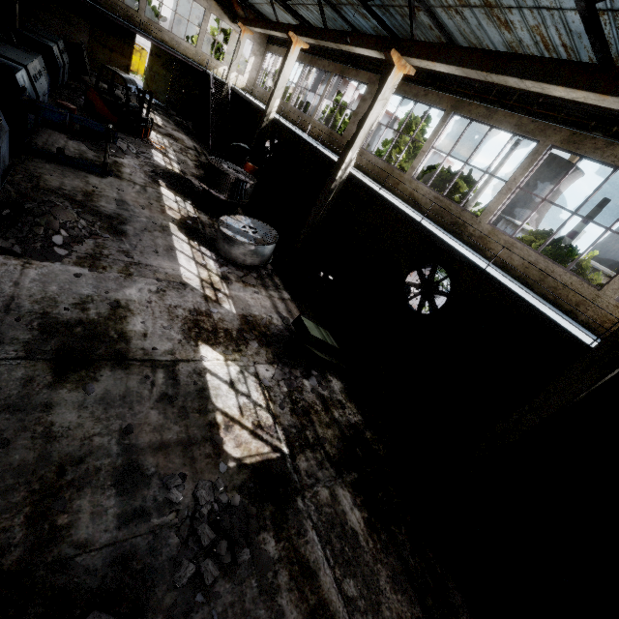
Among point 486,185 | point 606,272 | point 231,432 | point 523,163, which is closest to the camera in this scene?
point 231,432

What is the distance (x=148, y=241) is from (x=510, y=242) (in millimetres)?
11008

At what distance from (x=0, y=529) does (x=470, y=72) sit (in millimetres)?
12544

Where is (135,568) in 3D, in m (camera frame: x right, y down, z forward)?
(-2.01, 3.00, 3.59)

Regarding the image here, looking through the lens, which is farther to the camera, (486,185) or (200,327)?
(486,185)

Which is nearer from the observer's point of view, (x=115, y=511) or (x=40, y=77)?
(x=115, y=511)

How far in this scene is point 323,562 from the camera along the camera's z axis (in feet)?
15.1

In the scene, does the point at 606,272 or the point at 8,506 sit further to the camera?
the point at 606,272

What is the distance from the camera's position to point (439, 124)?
479 inches

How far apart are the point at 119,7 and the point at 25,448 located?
100 ft

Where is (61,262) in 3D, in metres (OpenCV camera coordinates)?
(-5.42, -1.02, 6.76)

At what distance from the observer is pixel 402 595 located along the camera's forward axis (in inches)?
187

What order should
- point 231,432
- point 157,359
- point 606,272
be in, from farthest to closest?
1. point 606,272
2. point 157,359
3. point 231,432

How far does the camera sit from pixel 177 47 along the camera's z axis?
24203 mm

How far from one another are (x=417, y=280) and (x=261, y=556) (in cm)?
1022

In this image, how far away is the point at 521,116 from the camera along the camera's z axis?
983 cm

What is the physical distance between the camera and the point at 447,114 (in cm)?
1194

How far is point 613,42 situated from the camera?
286 inches

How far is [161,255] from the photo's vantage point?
8.77 m

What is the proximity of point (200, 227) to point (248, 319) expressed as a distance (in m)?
5.04

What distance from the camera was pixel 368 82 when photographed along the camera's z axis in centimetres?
1572

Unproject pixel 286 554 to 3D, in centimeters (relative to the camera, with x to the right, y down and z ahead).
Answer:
(-33, 352, 444)

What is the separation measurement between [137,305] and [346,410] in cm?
536
